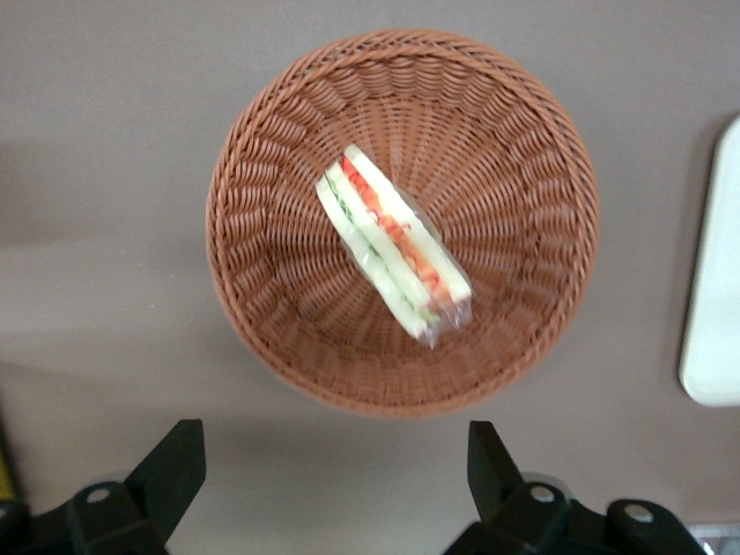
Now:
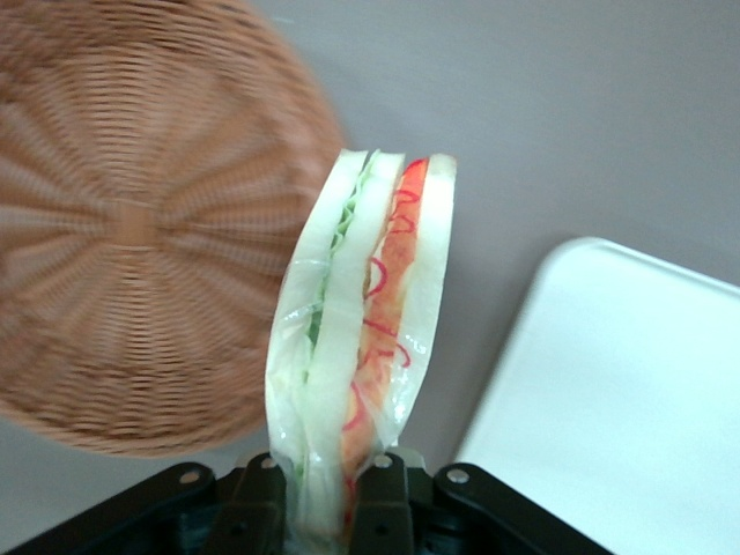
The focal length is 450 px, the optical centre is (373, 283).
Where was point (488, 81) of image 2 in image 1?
[636, 19]
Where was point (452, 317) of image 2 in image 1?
[654, 216]
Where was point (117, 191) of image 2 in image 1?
hidden
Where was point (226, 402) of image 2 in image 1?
[516, 342]
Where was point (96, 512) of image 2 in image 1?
on the gripper
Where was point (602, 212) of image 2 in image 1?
out of view
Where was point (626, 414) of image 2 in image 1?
out of view
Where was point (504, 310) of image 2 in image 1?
[695, 195]
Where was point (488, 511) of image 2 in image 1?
on the gripper
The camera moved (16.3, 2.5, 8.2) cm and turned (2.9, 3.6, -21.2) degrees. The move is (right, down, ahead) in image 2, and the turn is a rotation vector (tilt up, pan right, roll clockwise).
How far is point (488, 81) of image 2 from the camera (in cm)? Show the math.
Match in image 1: (636, 19)
Lens distortion: small
Without the rotation = (636, 19) rotated by (-2.9, -3.6, 21.2) degrees = (663, 158)
Parallax in x = 663 - 488 = 175 px
Pixels from centre = 663 - 373 = 290 px
Depth = (focal length · move right - pixels from centre · move ahead) / parallax = (450 · 16.3 - 290 · 8.2) / 175 = (7335 - 2378) / 175 = 4957 / 175 = 28.3 cm
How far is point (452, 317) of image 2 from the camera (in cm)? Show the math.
Match in image 1: (654, 216)
Lens distortion: small
Without the rotation = (654, 216) rotated by (-2.9, -3.6, 21.2) degrees = (617, 338)
Parallax in x = 617 - 452 = 165 px
Pixels from centre = 617 - 373 = 244 px
Depth = (focal length · move right - pixels from centre · move ahead) / parallax = (450 · 16.3 - 244 · 8.2) / 165 = (7335 - 2000.8) / 165 = 5334.2 / 165 = 32.3 cm
